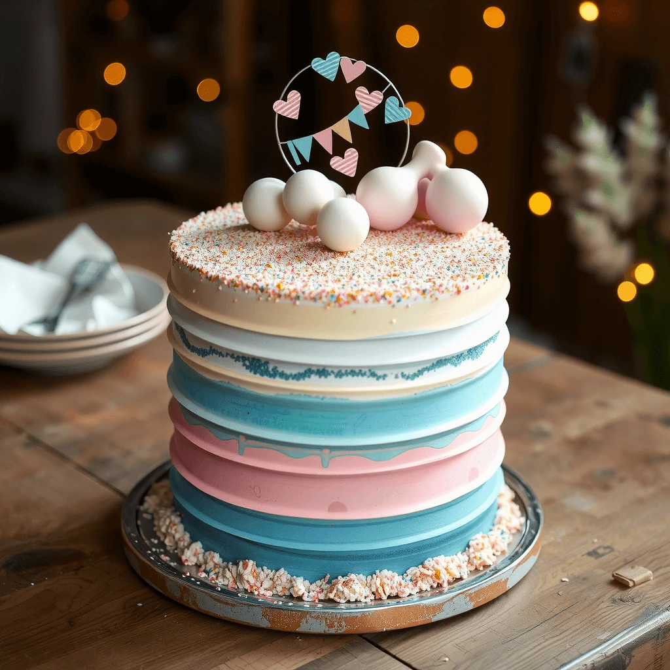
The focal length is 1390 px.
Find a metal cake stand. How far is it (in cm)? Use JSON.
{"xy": [326, 611], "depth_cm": 74.1}
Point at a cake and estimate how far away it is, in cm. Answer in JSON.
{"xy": [337, 409], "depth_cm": 72.8}
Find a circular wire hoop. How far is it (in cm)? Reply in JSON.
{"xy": [309, 67], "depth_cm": 79.8}
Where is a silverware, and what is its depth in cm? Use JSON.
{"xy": [77, 287], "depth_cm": 109.0}
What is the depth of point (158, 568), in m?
0.779
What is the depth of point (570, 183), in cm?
141.0
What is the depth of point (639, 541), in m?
0.846
